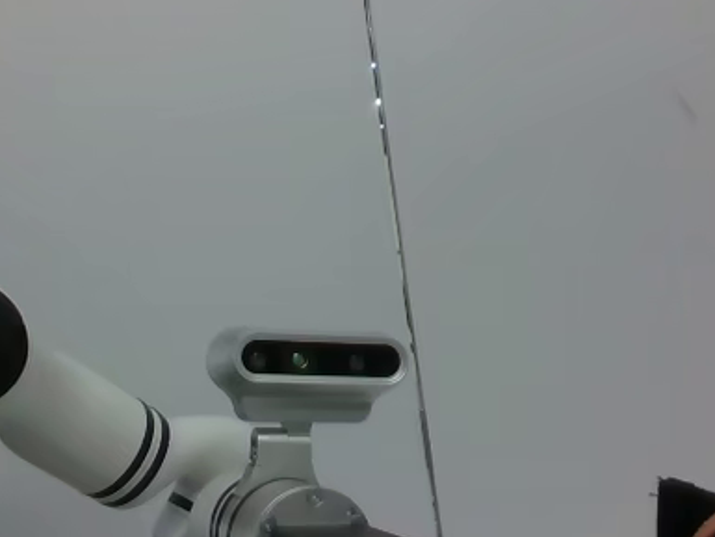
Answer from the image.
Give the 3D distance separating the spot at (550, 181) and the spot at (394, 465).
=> 238 millimeters
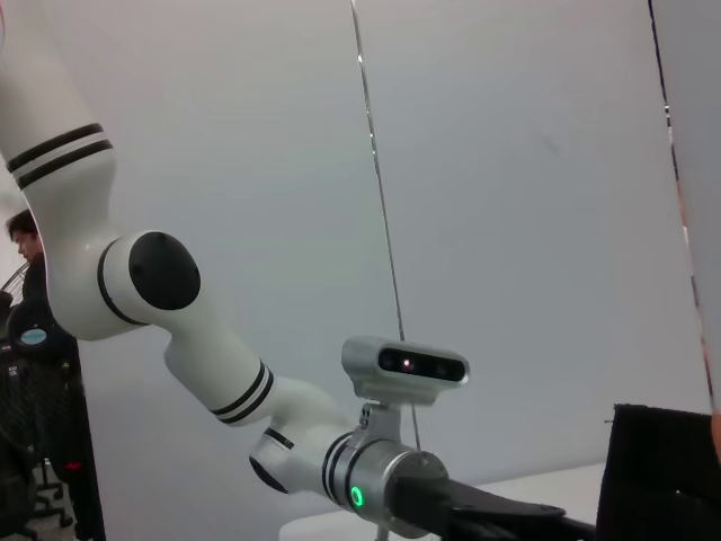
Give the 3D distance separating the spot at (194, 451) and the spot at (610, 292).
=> 546 millimeters
